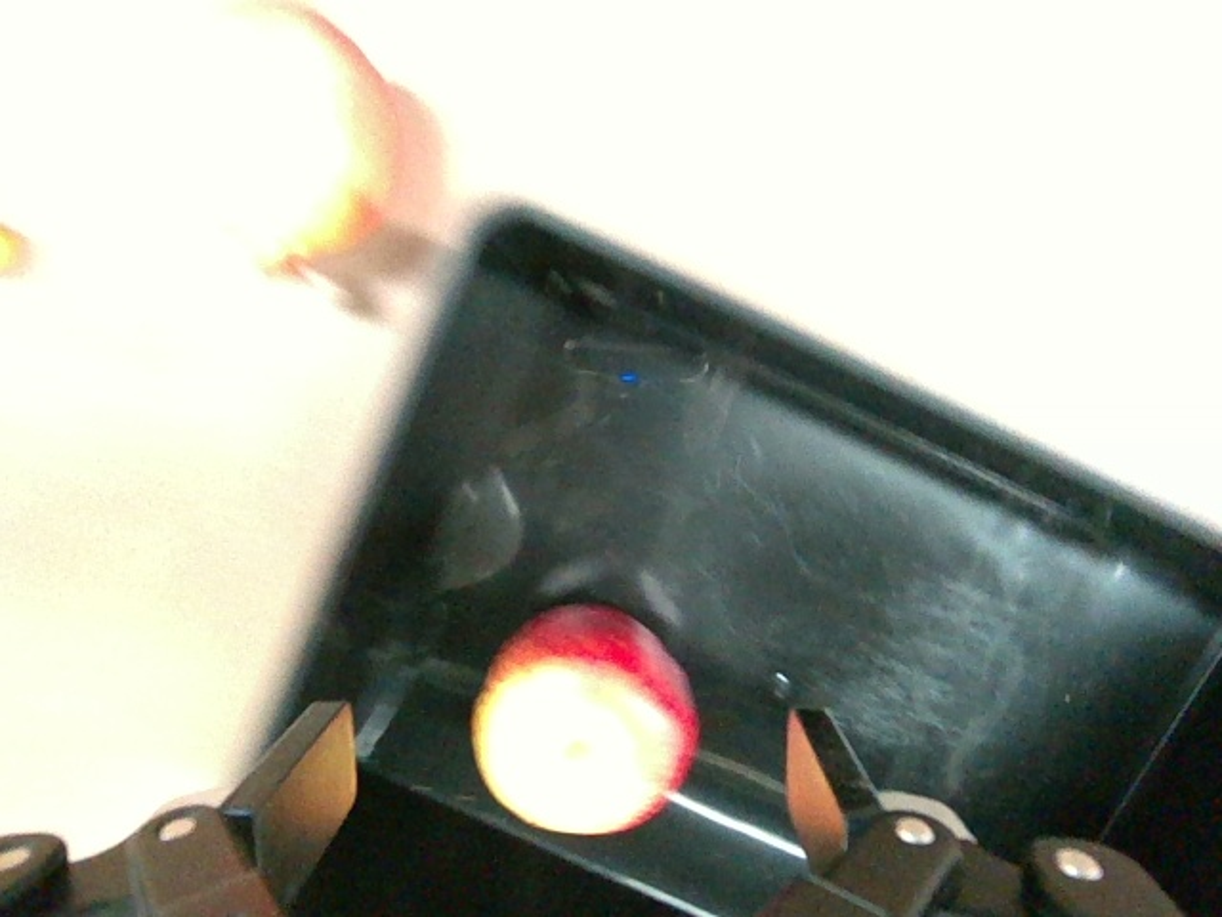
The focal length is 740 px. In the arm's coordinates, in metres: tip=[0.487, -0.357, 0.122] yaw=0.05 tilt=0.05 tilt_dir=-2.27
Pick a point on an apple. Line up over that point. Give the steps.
Apple: at (583, 719)
Spot straight below the gripper: (602, 583)
Offset right in the picture ≈ -0.003 m
Offset up in the picture ≈ -0.024 m
Picture right, in the arm's axes = (cos(yaw), sin(yaw)) = (cos(0.05), sin(0.05)) = (0.999, 0.050)
Picture up, in the arm's axes = (-sin(yaw), cos(yaw)) = (-0.050, 0.999)
Move = offset right × picture right + offset up × picture up = -0.003 × (0.999, 0.050) + (-0.024) × (-0.050, 0.999) = (-0.002, -0.024) m
Goal = tip + move = (0.487, -0.357) + (-0.002, -0.024) = (0.485, -0.381) m
Distance to move = √((-0.002)² + (-0.024)²) = 0.024 m
Lined up to begin with (within 0.02 m)? 0.024 ≥ 0.02, so no
